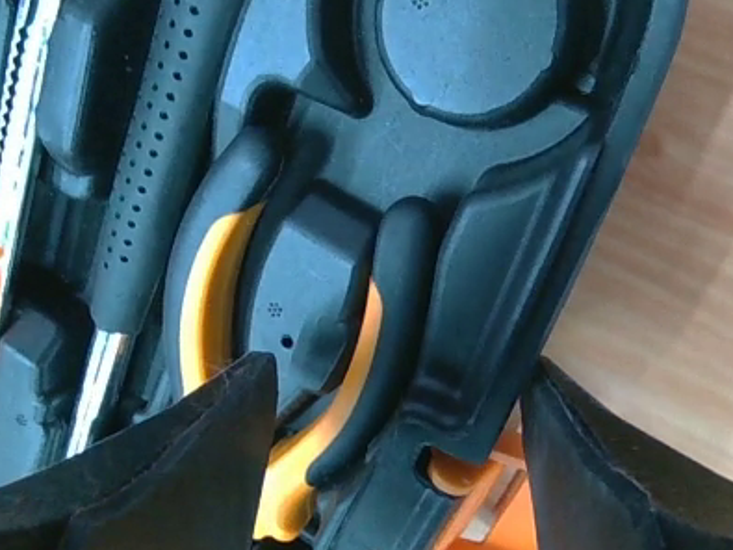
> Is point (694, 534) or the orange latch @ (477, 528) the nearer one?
Point (694, 534), it seems.
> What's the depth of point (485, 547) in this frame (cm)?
Looks like 16.3 cm.
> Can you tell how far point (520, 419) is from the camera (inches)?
Somewhere near 5.7 in.
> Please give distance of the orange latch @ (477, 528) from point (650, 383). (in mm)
51 mm
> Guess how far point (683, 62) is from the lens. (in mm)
It's 130 mm away.
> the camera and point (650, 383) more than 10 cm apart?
Yep.
